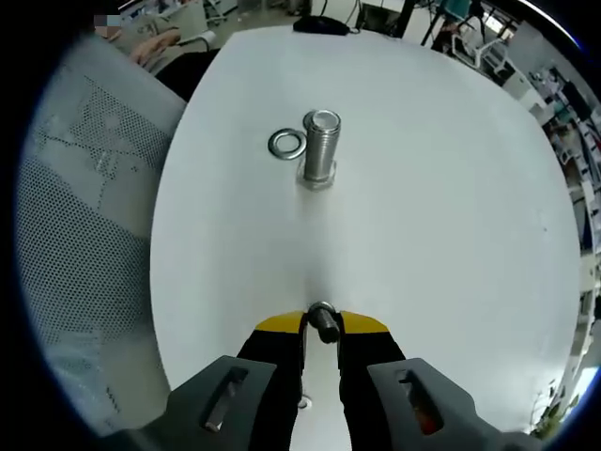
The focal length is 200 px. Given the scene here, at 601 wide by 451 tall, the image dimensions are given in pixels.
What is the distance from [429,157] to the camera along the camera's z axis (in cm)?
18.2

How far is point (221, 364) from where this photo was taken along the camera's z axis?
5.2cm

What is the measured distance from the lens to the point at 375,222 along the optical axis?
0.521 feet

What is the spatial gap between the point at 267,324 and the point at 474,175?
0.889 feet

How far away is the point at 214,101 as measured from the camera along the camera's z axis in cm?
18.8

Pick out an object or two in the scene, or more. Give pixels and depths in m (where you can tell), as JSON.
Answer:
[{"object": "mesh chair", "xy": [75, 216]}, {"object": "loose washer", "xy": [285, 144], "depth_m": 0.172}, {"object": "threaded stud", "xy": [320, 148], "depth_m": 0.116}, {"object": "white table", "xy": [441, 216], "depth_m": 0.165}]

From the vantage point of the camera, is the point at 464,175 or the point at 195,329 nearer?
the point at 195,329

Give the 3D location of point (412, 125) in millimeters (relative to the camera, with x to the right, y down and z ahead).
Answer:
(117, -118, 193)

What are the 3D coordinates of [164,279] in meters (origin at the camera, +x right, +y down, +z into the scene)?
(-0.132, 0.048, 0.135)

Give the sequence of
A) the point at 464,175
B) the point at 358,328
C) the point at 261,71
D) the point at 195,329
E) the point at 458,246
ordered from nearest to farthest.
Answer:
the point at 358,328 → the point at 195,329 → the point at 458,246 → the point at 464,175 → the point at 261,71

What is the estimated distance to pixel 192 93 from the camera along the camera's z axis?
20.3 centimetres

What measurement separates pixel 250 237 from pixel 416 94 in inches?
11.34

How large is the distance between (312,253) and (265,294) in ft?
0.16

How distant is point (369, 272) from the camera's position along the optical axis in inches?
5.84

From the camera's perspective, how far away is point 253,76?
20.3 cm

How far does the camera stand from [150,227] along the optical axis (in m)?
0.18

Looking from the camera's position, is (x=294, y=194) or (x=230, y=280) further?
(x=294, y=194)

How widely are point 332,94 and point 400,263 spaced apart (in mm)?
197
